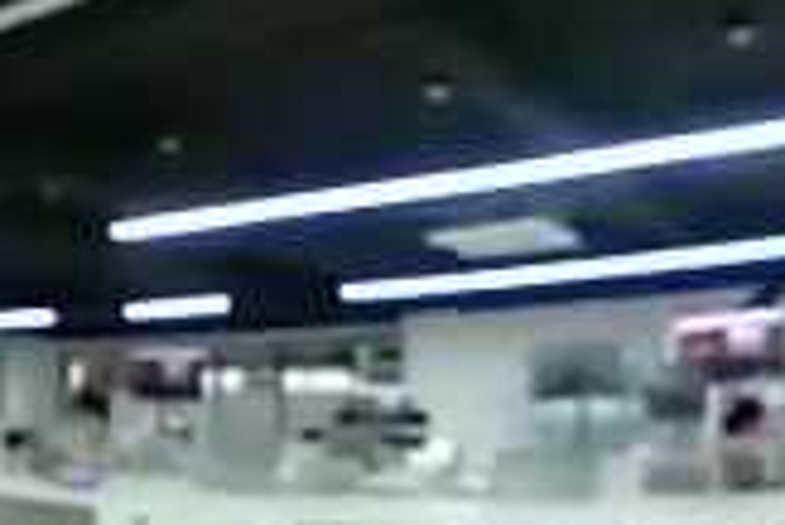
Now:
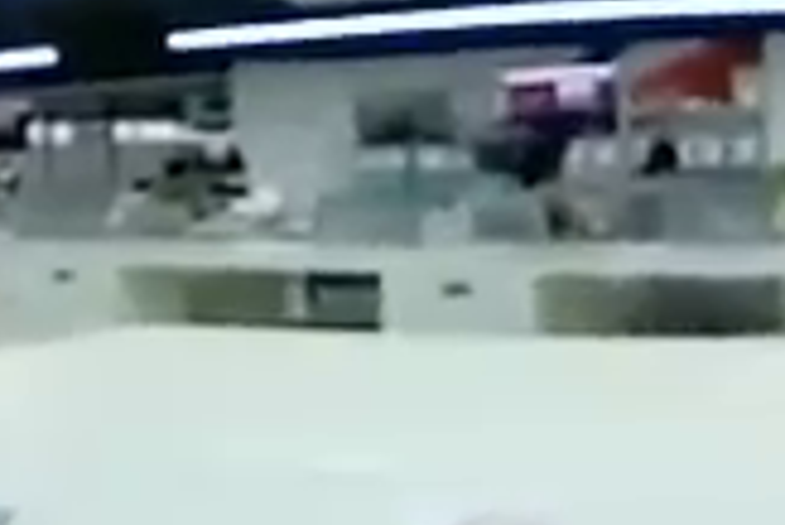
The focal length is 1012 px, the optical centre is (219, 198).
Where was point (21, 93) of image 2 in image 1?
[193, 340]
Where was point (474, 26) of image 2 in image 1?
[643, 272]
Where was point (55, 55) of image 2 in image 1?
[228, 303]
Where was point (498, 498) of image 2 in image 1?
out of view
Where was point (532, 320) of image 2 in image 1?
out of view
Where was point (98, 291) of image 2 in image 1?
out of view
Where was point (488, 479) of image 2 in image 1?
out of view
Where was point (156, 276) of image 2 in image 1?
out of view
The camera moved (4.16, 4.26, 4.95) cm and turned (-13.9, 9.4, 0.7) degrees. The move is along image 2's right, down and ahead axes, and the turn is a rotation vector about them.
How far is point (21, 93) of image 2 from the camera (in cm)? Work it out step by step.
Same point in image 1: (193, 340)
Lens distortion: small
Corrected for the turn = (193, 340) rotated by (13.9, -9.4, -0.7) degrees = (25, 94)
Disparity in x = 25 - 21 = 4 px, too small to triangulate
Estimated depth: about 535.6 cm
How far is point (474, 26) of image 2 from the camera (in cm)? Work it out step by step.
Same point in image 1: (643, 272)
Lens distortion: too large to triangulate
Estimated depth: about 527.6 cm
